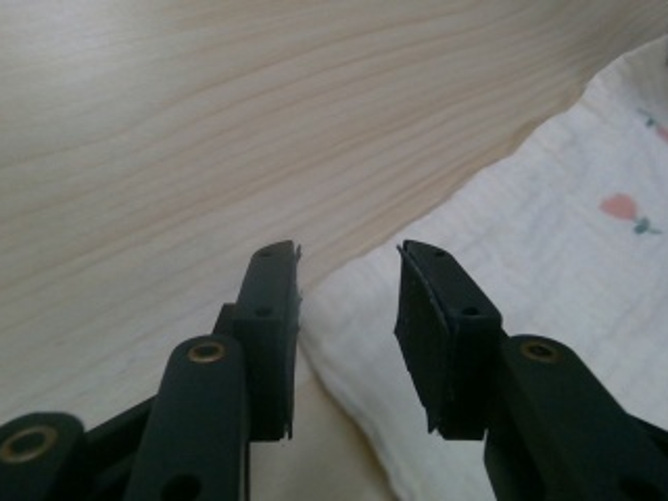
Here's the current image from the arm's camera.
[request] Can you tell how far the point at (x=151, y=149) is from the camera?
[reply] 14.6 centimeters
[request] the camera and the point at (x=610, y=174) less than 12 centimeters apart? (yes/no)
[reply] no
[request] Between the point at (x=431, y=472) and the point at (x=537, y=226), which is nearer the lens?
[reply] the point at (x=431, y=472)
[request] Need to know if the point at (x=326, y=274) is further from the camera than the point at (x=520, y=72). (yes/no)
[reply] no
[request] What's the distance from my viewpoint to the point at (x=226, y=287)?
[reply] 13.2 centimeters
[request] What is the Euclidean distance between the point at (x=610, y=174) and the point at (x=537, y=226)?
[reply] 6.8 centimeters
